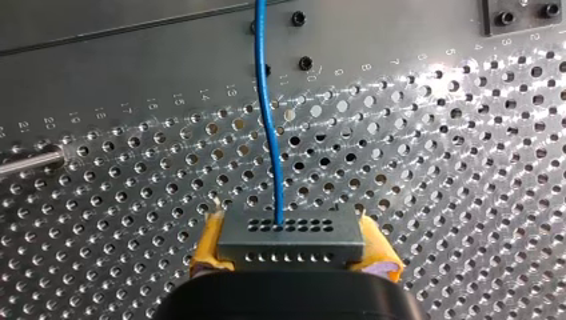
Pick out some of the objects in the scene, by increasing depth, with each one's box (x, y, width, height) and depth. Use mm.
1. black screw: [495, 12, 20, 15]; 277 mm
2. black screw: [291, 11, 16, 16]; 286 mm
3. black screw: [299, 56, 15, 15]; 291 mm
4. silver metal rod: [0, 151, 65, 26]; 292 mm

